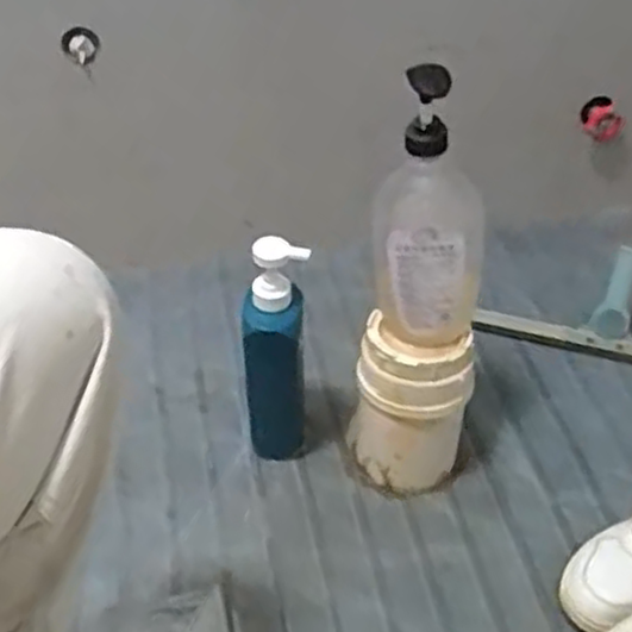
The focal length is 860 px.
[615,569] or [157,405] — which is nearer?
[615,569]

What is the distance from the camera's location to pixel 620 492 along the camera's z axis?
903 mm

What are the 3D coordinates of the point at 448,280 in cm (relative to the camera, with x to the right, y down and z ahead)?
(11.8, -3.1, 77.9)

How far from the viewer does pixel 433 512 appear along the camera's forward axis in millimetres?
886

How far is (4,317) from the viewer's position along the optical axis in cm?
43.8

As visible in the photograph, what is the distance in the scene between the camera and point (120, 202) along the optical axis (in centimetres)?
103.5

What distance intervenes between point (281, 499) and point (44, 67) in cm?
55.7

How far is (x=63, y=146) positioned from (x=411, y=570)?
629 mm

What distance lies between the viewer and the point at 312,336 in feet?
3.52

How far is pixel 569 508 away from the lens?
881 mm

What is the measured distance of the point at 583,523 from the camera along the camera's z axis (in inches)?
34.23

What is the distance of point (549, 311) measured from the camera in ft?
3.64

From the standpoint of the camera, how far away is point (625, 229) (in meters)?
1.23

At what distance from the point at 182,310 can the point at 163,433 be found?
19.8cm

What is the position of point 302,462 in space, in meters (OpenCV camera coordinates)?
(-0.015, 0.162, 0.938)

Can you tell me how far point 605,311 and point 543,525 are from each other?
28.5 cm

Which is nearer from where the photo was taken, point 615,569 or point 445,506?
point 615,569

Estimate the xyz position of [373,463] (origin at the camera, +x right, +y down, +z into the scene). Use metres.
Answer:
(0.058, 0.154, 0.889)

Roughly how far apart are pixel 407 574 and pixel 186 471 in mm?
254

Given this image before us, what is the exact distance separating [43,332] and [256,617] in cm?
45.2
